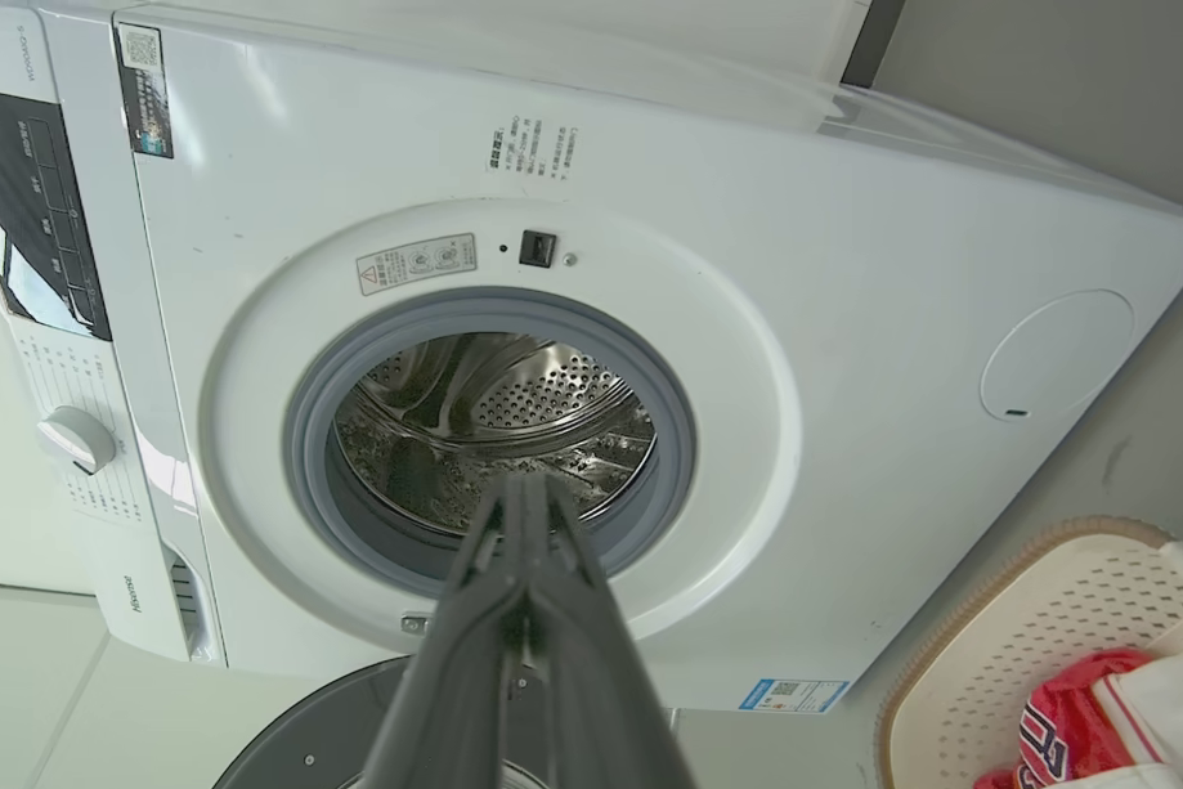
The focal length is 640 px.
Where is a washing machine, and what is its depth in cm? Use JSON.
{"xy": [409, 252], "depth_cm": 42.3}
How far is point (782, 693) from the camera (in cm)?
74.4
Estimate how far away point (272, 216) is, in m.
0.390
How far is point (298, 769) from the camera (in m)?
0.569
